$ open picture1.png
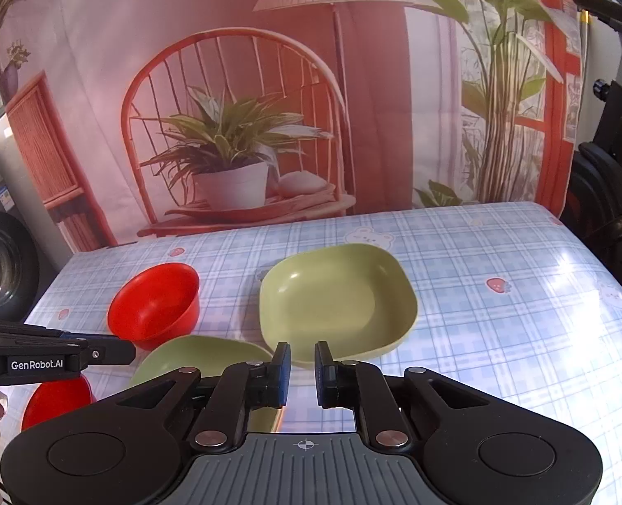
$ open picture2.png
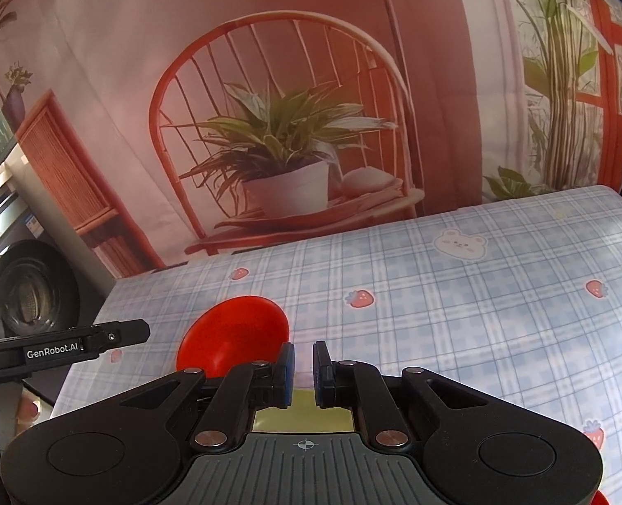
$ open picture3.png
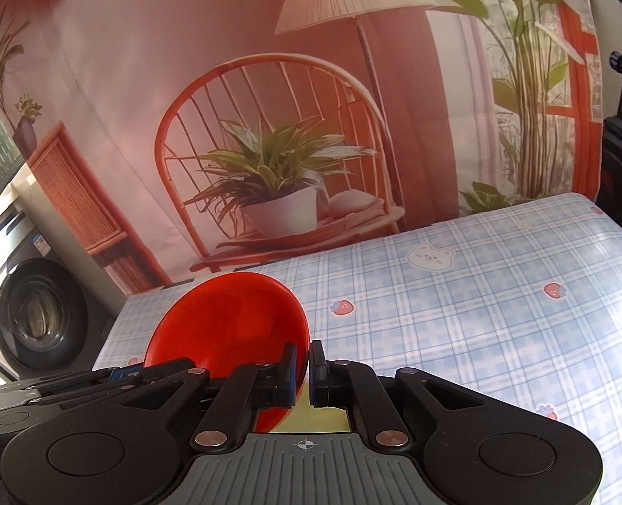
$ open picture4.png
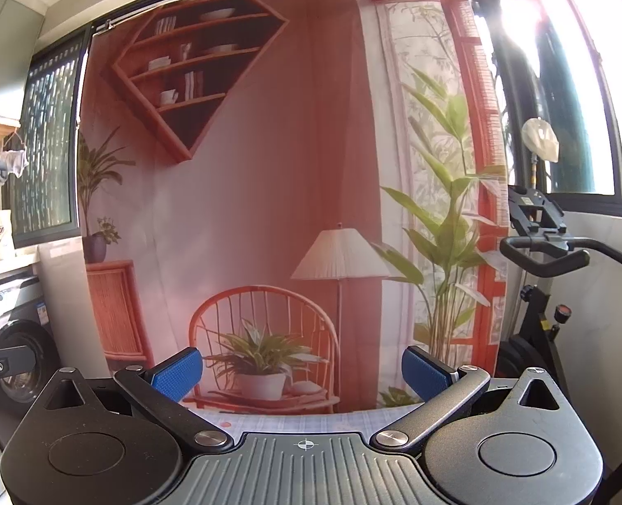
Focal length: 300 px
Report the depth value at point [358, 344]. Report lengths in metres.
0.781
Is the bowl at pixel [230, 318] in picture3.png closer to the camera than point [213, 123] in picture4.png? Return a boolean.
true
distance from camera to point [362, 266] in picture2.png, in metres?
0.360
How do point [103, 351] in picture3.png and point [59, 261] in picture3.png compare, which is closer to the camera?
point [103, 351] in picture3.png
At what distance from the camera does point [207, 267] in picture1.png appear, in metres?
0.408
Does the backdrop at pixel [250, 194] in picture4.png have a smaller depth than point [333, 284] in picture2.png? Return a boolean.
false
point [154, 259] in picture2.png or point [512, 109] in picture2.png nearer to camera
point [512, 109] in picture2.png
